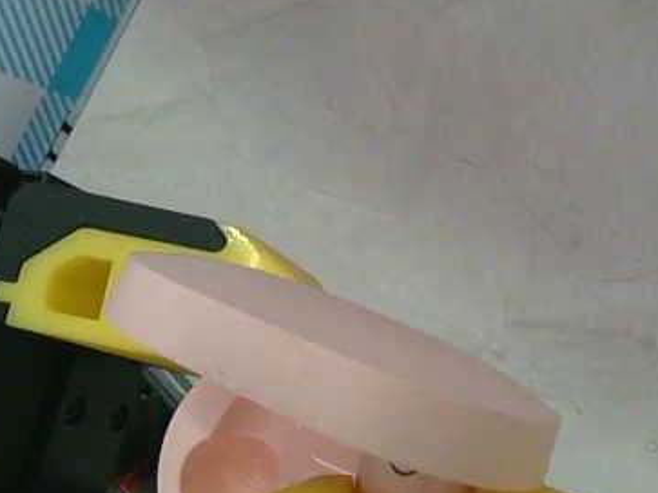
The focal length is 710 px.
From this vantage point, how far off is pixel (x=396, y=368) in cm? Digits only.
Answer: 7.1
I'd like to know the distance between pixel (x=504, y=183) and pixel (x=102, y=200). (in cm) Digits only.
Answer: 29.5
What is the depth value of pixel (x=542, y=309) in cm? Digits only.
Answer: 36.8
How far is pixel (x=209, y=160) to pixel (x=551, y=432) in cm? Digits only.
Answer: 47.4
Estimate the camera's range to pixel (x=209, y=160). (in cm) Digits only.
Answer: 53.0
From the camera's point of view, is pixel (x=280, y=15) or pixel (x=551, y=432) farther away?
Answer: pixel (x=280, y=15)
